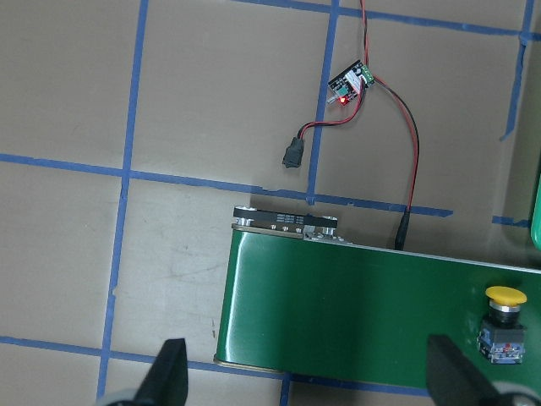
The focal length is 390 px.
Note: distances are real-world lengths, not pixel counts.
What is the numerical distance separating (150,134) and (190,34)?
0.446 ft

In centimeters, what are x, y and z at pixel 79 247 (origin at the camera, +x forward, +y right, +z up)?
(50.8, -25.0, -5.5)

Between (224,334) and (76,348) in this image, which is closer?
(224,334)

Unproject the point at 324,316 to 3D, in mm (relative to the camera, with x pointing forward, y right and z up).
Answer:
(437, 57, -125)

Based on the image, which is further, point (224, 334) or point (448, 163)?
point (448, 163)

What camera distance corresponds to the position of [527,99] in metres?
0.500

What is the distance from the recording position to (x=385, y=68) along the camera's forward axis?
0.499m

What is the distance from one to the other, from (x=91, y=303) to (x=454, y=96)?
1.767ft

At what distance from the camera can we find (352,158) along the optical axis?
1.649 feet

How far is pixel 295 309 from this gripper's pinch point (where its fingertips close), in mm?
283

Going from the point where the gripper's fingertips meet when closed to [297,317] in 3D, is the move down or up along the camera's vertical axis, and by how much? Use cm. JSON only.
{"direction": "down", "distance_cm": 6.8}

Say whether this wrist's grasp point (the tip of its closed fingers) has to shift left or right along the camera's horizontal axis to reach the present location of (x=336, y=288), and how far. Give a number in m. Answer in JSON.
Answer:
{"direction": "right", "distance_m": 0.059}

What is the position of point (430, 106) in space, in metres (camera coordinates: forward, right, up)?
(0.500, 0.201, 0.125)

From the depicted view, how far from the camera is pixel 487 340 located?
0.432m

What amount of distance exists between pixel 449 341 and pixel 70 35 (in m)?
0.548

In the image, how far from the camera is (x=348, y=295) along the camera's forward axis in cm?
43.7

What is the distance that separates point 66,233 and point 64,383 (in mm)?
200

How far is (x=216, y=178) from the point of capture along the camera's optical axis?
504mm

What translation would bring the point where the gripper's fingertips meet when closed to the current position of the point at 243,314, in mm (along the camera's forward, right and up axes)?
(276, -46, -64)

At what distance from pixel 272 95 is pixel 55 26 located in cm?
29.0

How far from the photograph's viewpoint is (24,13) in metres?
0.496

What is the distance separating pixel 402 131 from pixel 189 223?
298 mm

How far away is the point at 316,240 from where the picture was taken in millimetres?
436

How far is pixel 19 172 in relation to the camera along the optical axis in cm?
50.4

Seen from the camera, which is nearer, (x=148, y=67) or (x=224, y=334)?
(x=224, y=334)
